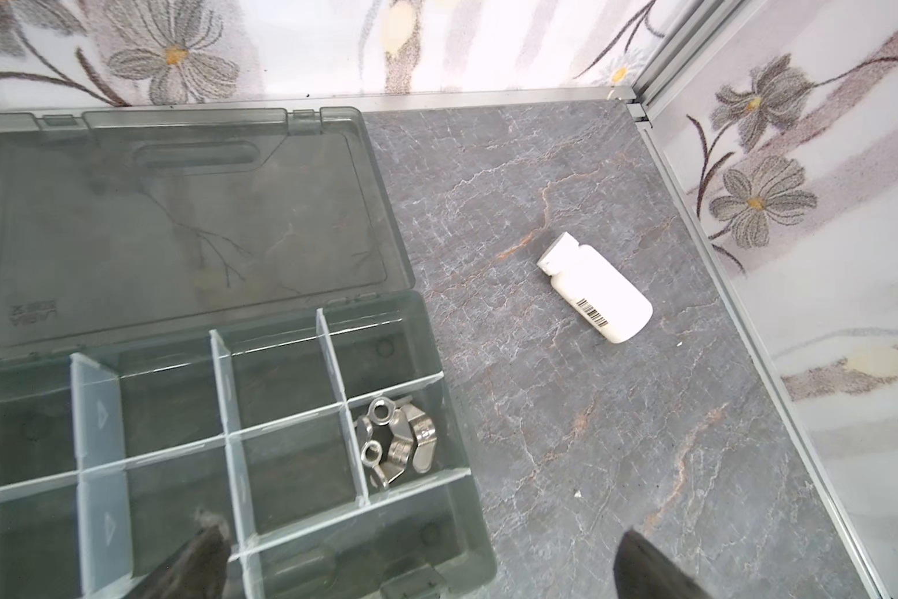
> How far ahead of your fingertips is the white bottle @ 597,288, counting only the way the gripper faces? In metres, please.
0.269 metres
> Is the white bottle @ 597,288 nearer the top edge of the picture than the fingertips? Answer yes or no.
yes
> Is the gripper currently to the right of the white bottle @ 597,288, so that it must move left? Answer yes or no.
no
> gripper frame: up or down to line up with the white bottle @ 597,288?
down
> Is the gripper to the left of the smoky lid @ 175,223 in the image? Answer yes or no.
no
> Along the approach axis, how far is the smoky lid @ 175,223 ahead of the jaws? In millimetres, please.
252 millimetres
